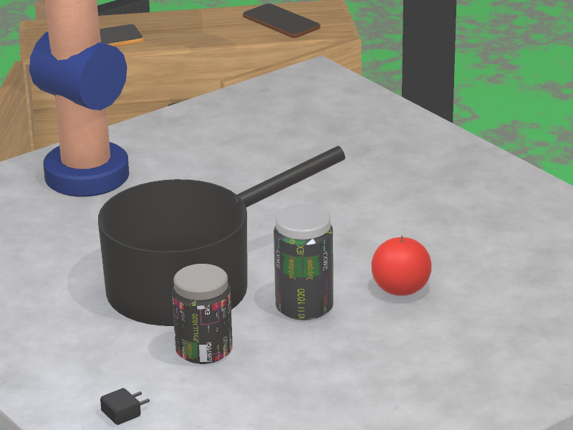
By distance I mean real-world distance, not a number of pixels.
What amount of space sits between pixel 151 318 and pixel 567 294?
1.846ft

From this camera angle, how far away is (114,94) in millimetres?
2645

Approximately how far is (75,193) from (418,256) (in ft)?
1.899

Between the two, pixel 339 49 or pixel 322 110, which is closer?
pixel 322 110

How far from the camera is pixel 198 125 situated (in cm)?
288.7

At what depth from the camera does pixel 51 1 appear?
2.559m

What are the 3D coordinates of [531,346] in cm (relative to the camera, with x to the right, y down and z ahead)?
(31.7, 17.0, 231.0)

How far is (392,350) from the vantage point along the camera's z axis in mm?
2307

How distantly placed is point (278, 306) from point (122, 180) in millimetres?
437

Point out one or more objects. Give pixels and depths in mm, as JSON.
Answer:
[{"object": "jar", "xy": [304, 261], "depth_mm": 2323}, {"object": "pot", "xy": [180, 228], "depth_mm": 2516}]

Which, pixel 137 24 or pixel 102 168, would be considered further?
pixel 137 24

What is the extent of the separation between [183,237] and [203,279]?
10.77 inches

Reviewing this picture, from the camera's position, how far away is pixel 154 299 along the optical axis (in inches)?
92.52

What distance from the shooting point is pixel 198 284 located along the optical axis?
224.4 cm

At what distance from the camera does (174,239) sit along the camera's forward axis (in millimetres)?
2523

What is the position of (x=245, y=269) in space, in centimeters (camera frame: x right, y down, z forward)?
(-5.6, 7.4, 241.5)

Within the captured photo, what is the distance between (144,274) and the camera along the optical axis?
2.333 metres

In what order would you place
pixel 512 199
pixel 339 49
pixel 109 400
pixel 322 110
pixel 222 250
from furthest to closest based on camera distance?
pixel 339 49 > pixel 322 110 > pixel 512 199 > pixel 222 250 > pixel 109 400
